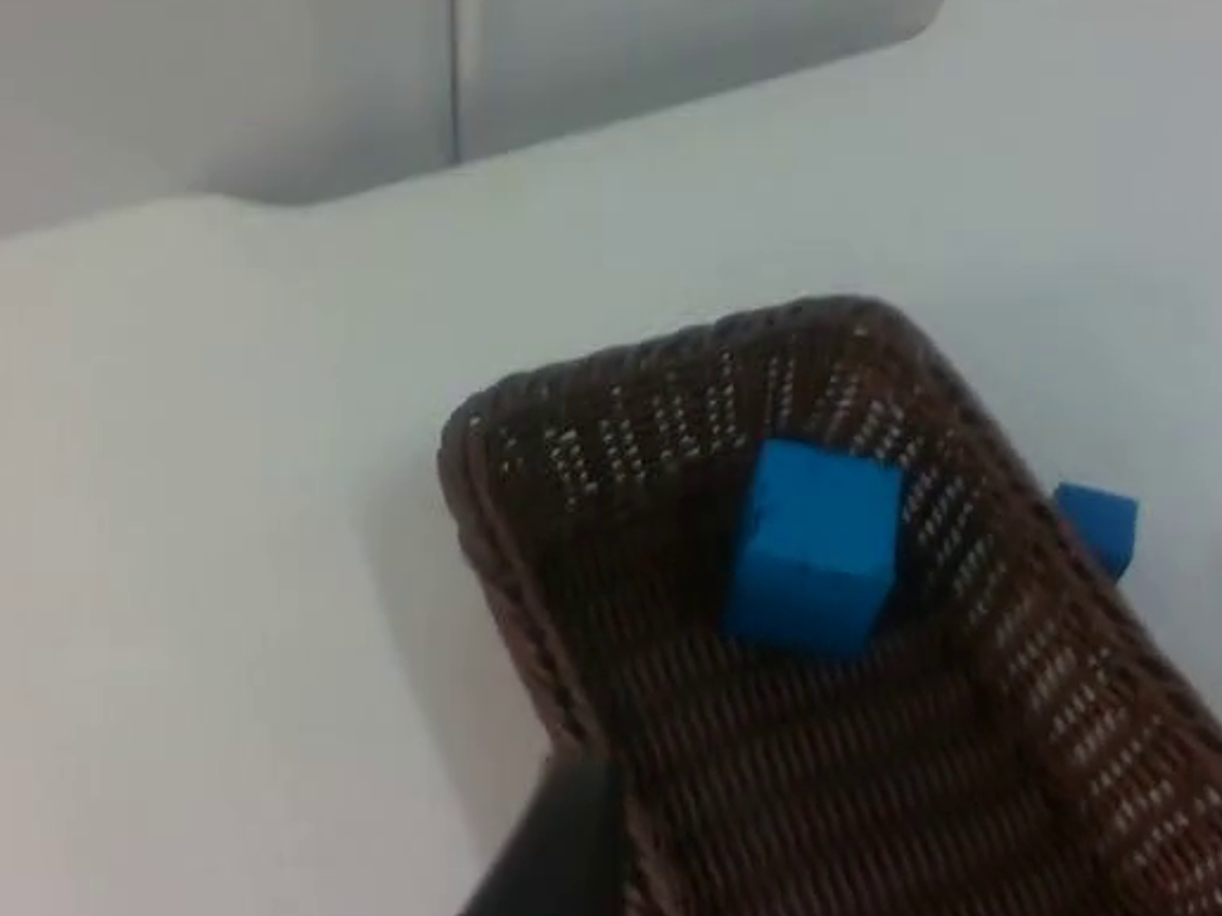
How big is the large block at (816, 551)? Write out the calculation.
True size ≈ 7.1 cm
Endpoints: (799, 651), (834, 452)
Apparent size = √((834 - 799)² + (651 - 452)²) = 202 px
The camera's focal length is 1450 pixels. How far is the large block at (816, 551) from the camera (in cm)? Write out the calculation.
Distance = focal length × true size / apparent size = 1450 × 7.1 / 202 = 51.0 cm
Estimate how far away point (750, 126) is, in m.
0.729
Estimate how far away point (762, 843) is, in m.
0.472
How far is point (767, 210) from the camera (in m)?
0.691
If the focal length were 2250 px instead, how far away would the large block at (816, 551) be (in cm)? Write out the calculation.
Distance = focal length × true size / apparent size = 2250 × 7.1 / 202 = 79.1 cm
